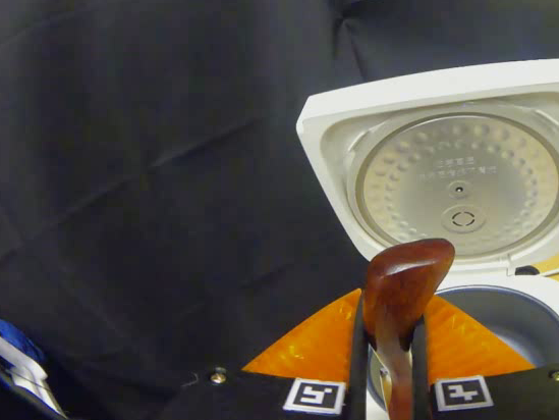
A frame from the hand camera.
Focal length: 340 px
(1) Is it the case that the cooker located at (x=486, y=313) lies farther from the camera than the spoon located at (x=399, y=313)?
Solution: yes
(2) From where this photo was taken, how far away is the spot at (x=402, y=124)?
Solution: 194 millimetres
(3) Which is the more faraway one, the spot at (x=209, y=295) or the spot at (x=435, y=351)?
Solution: the spot at (x=209, y=295)
